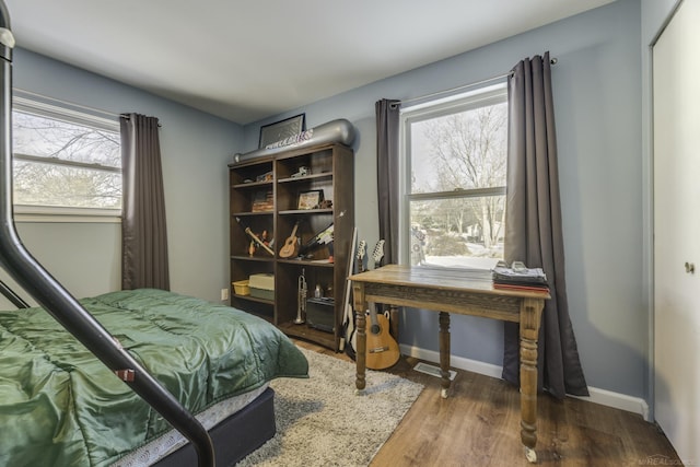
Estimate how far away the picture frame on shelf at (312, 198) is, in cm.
302.0
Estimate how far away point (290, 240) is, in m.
2.979
